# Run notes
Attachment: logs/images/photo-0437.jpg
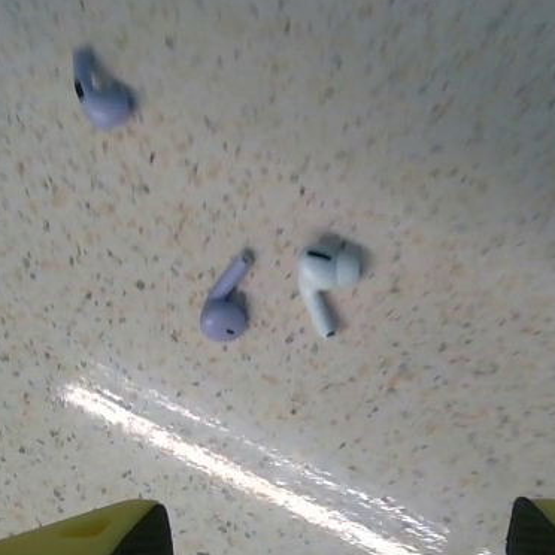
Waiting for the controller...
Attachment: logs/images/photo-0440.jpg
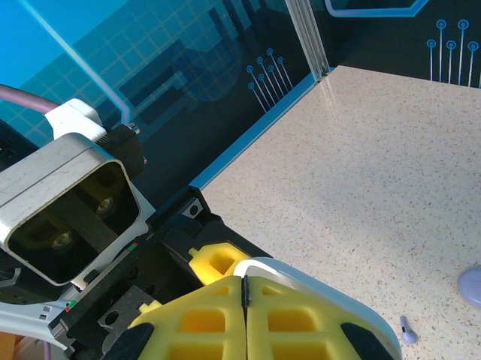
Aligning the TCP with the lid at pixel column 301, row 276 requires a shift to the right.
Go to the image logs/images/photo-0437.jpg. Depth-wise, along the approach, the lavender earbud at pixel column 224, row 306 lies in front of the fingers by 5 inches.
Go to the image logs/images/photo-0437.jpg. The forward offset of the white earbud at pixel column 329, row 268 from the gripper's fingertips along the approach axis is 5 inches.
